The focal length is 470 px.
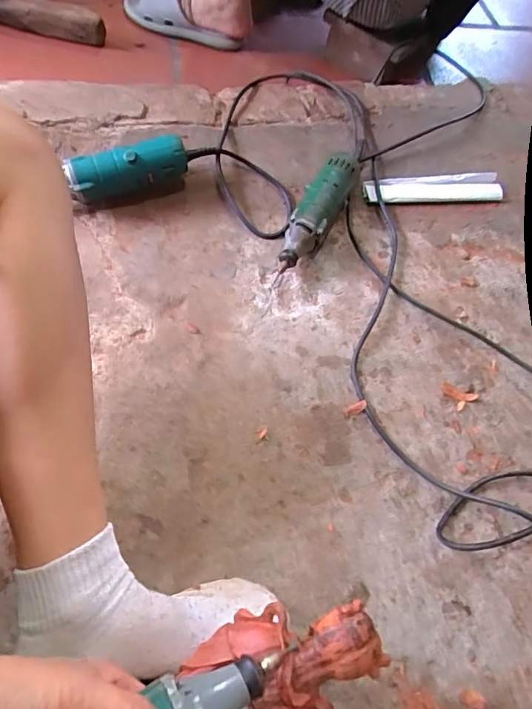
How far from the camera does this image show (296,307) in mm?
593

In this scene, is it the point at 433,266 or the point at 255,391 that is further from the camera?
the point at 433,266

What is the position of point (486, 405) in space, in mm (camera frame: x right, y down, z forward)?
(259, 60, 550)

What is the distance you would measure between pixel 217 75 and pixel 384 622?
907mm

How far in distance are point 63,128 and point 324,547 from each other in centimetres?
63.5

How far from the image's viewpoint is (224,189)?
65.3cm

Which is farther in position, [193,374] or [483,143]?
[483,143]

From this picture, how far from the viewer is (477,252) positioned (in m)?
0.650

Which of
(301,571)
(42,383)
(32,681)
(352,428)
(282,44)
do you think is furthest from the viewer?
(282,44)

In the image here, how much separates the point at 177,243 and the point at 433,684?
55.7 centimetres

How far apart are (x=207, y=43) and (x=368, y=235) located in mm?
565

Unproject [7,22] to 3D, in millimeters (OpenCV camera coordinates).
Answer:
(-483, -622, 877)

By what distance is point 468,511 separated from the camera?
19.28 inches

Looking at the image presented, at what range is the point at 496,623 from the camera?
447 mm

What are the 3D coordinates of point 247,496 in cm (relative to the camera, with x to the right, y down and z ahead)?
(-1.9, 14.8, 48.7)

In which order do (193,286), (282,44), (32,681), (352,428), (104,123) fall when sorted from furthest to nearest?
1. (282,44)
2. (104,123)
3. (193,286)
4. (352,428)
5. (32,681)

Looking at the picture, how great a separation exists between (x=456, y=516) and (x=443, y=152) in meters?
0.534

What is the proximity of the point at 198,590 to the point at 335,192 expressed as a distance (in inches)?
19.08

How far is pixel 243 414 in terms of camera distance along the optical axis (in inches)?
20.71

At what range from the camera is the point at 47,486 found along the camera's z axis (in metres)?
0.343

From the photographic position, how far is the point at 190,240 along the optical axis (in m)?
0.626

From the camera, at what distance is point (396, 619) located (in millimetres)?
441

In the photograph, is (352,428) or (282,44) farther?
(282,44)
